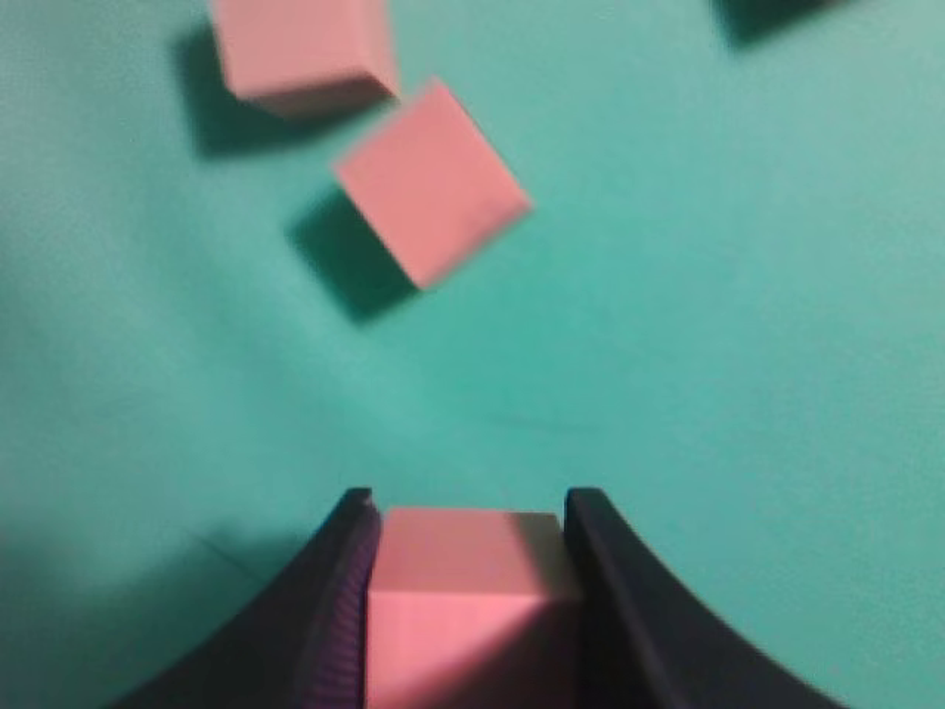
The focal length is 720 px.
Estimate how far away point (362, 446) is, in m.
0.187
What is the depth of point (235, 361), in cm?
18.8
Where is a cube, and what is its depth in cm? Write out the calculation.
Pixel: (474, 591)
Edge pixels: (368, 607), (578, 612)
Apparent size = sqrt((578 - 368)^2 + (612 - 607)^2) = 210 px
True size: about 2.8 cm
Depth = focal length * true size / apparent size = 720 * 2.8 / 210 = 9.6 cm
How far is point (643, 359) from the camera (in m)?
0.177
